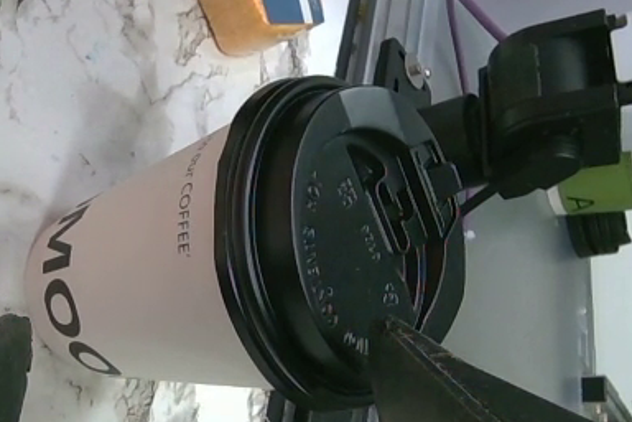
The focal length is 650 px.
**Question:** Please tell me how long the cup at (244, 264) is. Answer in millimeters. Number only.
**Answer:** 123

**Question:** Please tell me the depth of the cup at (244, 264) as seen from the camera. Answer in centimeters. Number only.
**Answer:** 14.5

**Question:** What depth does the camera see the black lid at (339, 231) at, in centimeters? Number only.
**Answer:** 15.6

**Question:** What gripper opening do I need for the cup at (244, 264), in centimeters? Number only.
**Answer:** 7.8

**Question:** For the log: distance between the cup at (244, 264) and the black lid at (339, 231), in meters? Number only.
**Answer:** 0.027

